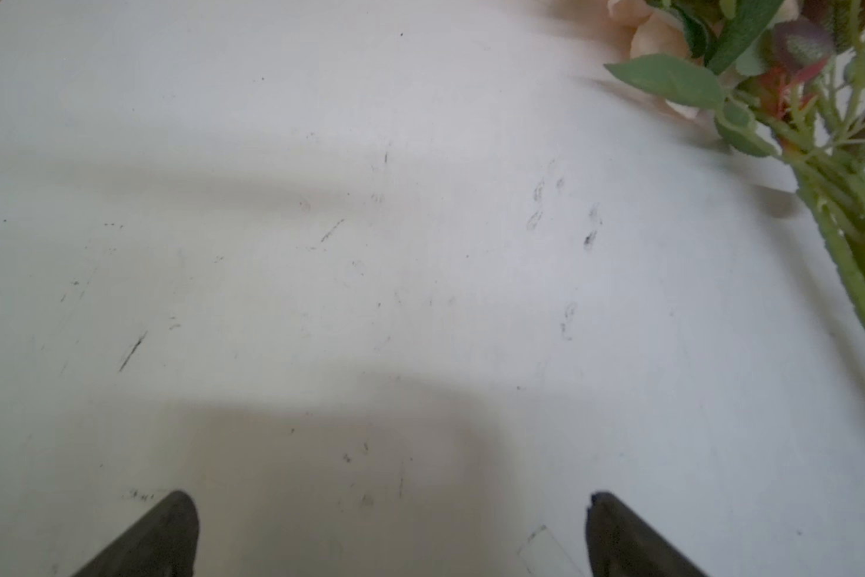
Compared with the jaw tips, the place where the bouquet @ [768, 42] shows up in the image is higher.
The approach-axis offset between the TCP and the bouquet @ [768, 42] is 131 mm.
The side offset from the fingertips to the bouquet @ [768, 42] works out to 159 mm right.
